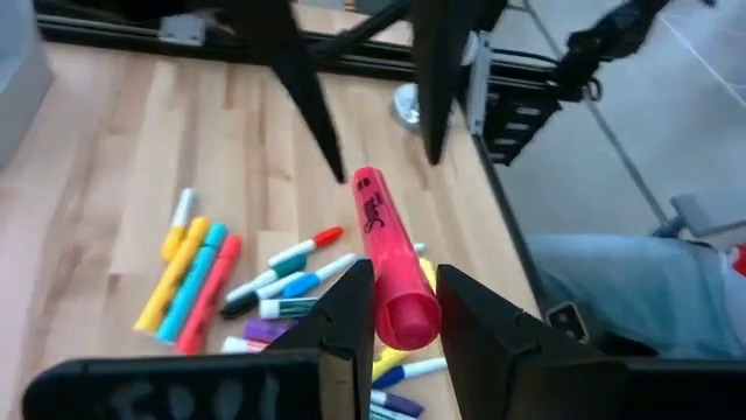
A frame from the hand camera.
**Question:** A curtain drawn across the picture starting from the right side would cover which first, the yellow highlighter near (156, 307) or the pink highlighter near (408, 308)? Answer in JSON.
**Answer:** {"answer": "the pink highlighter"}

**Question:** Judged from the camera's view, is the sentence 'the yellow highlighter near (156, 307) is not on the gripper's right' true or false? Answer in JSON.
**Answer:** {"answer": "true"}

